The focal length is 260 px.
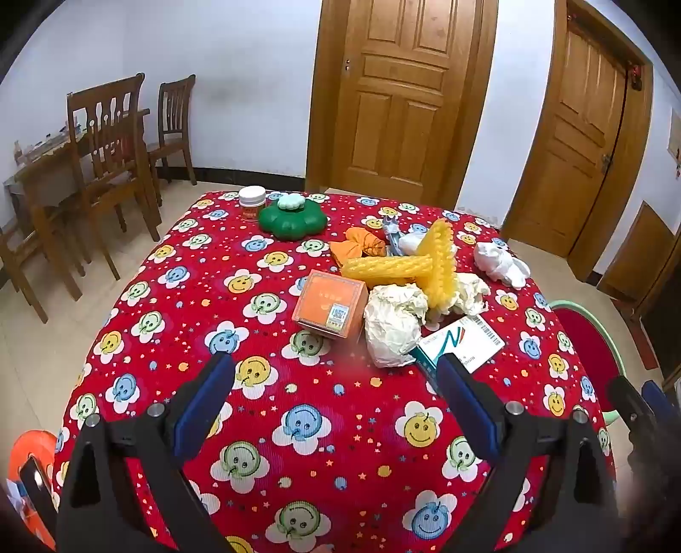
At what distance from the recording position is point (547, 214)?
1451mm

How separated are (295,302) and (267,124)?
1648 mm

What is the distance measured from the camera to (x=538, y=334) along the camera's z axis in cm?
24.3

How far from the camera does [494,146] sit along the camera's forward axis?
115.1 centimetres

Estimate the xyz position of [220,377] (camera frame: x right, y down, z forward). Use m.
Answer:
(-0.045, 0.038, 0.090)

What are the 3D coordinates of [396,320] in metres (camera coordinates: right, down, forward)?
(0.043, 0.029, 0.187)

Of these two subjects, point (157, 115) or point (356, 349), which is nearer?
point (356, 349)

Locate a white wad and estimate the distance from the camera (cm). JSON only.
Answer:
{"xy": [500, 260], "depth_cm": 29.0}

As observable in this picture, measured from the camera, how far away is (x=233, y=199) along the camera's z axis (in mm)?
417

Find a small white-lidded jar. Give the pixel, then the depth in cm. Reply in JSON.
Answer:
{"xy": [252, 202], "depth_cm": 34.7}

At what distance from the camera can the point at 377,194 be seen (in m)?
1.780

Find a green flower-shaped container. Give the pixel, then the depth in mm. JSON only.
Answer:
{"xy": [293, 219], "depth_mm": 333}

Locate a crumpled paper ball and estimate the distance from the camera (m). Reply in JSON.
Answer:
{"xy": [394, 326], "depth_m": 0.185}

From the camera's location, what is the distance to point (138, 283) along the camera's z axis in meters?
0.244

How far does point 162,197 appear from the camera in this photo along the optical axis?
5.321 feet

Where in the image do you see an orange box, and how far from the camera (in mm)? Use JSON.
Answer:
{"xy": [331, 309], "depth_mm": 186}

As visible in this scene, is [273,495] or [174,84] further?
[174,84]

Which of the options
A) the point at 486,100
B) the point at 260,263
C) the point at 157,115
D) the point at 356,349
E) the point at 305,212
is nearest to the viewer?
the point at 356,349

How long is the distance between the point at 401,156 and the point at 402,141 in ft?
0.364

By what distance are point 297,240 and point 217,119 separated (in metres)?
1.792

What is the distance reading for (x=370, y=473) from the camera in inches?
5.49

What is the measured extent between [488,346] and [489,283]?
0.437 feet
